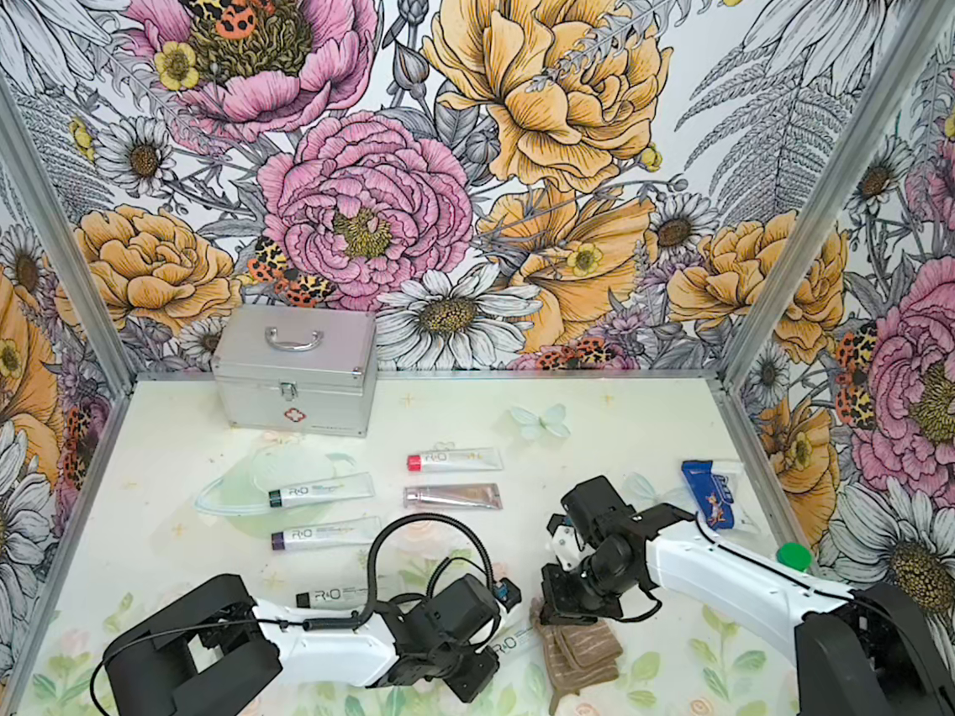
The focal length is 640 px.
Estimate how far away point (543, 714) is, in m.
0.838
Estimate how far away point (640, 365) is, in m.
1.277
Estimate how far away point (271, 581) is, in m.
0.966
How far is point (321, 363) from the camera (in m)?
1.046
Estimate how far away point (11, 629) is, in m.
0.922
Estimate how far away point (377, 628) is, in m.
0.646
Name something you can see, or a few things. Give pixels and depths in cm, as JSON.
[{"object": "metallic pink toothpaste tube", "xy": [479, 495], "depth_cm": 105.6}, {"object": "blue bandage packet", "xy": [713, 492], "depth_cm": 102.7}, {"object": "pink cap toothpaste tube", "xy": [465, 460], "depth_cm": 109.2}, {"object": "dark green cap toothpaste tube", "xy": [339, 487], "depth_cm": 105.7}]
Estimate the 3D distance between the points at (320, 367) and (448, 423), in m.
0.265
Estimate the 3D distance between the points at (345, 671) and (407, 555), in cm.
40.0
